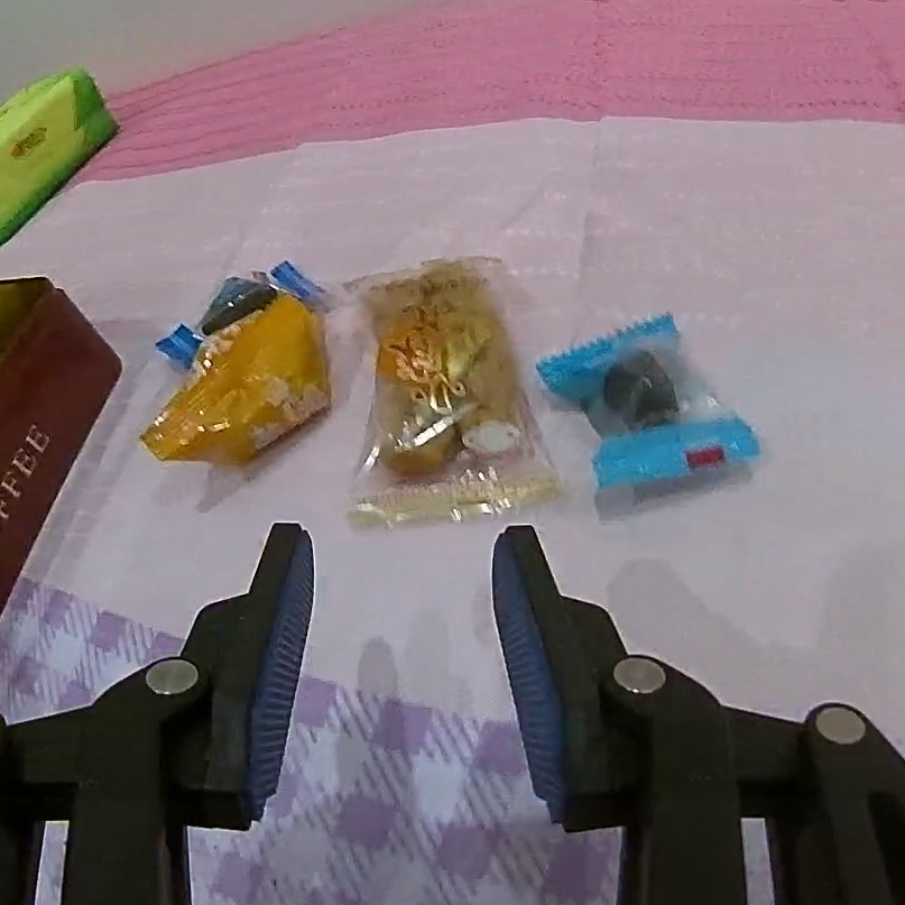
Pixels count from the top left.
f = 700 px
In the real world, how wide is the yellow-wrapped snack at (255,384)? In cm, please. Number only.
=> 3.8
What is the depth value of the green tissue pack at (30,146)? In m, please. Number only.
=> 0.411
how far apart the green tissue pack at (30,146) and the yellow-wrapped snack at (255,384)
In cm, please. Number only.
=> 33.6
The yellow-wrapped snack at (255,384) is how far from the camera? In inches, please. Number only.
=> 8.0
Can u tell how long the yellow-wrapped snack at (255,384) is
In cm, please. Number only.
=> 6.4
